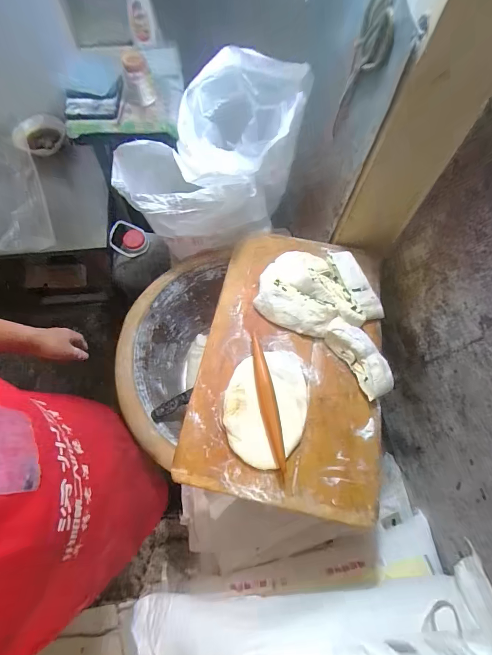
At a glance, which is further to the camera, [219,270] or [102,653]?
[102,653]

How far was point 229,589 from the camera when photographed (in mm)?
727

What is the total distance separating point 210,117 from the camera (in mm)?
763

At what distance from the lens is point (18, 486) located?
10.40 inches

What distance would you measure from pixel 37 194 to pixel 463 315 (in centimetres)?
135.1

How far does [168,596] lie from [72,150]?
4.001 ft

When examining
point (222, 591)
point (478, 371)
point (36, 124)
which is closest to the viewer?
point (478, 371)

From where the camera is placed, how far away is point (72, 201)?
112.3 cm

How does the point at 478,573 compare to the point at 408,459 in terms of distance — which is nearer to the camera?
the point at 478,573

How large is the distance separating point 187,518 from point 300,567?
29.6 centimetres

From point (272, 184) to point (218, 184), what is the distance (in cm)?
21.3

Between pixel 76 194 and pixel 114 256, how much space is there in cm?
23.8

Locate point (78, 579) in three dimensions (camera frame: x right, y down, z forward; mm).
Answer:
(-206, 310, 394)

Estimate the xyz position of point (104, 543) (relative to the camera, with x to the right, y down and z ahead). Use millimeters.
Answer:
(-197, 300, 445)

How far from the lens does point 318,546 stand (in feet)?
2.596

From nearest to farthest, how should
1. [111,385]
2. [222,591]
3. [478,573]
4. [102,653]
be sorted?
[478,573] → [222,591] → [102,653] → [111,385]

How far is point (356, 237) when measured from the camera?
43.00 inches

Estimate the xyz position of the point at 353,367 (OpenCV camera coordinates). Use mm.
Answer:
(239, 89, 716)

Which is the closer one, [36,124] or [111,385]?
[36,124]

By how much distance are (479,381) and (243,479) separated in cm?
47.3

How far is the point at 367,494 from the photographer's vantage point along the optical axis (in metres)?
0.611

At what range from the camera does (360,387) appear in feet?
2.269

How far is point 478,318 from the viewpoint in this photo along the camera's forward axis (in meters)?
0.576
